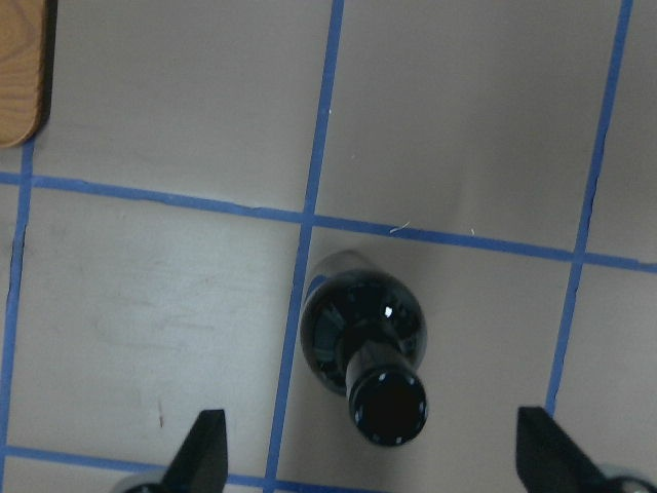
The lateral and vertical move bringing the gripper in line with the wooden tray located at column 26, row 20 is 26.4cm to the left and 22.1cm up.
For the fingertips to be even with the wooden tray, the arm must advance 25.3cm.
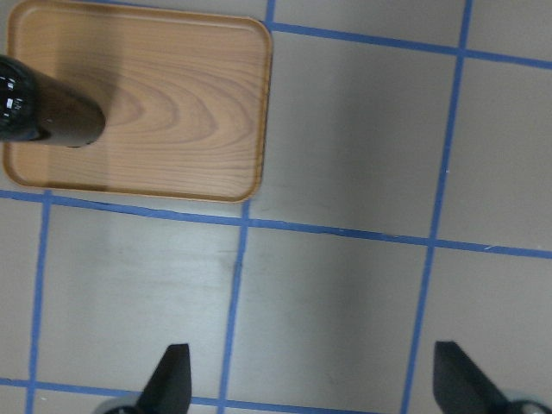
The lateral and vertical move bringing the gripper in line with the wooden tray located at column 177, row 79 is 13.5cm to the left and 17.8cm up.
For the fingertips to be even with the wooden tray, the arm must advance 34.3cm.
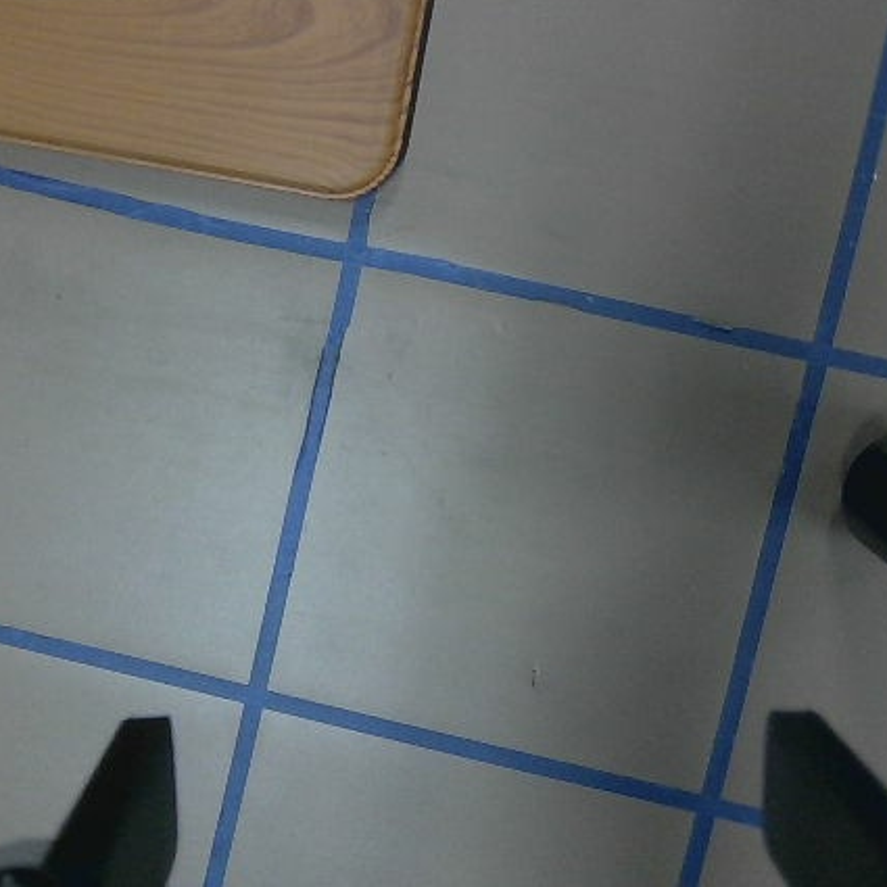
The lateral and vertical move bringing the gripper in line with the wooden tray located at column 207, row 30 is 10.5cm to the left and 20.6cm up.
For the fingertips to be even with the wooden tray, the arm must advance 36.1cm.
